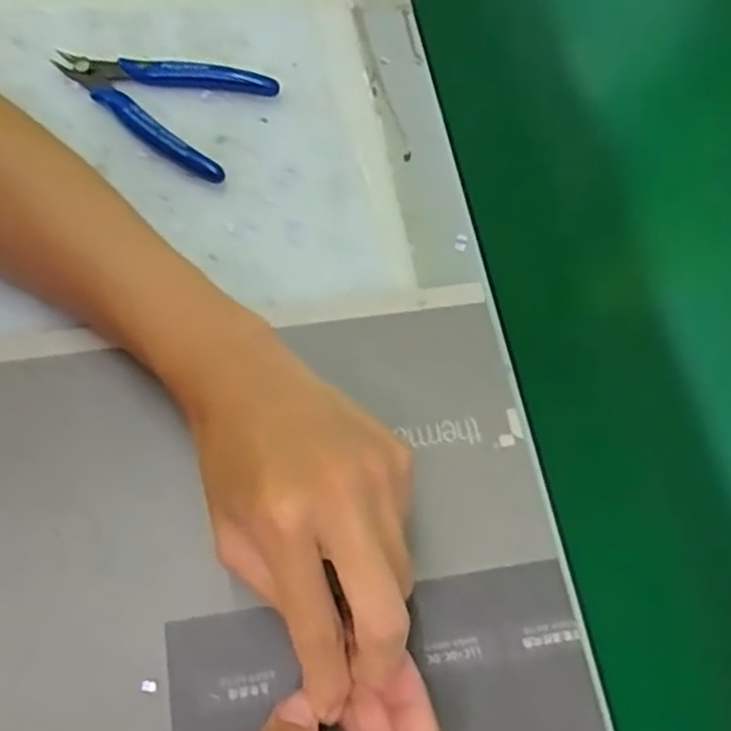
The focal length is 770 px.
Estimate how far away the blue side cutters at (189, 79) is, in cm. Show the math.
Endpoints: (55, 66), (221, 167)
Real span: about 10.7 cm
Span in pixels = sqrt((221 - 55)^2 + (167 - 66)^2) = 194 px
Depth = focal length * real span / span in pixels = 770 * 10.7 / 194 = 42.5 cm
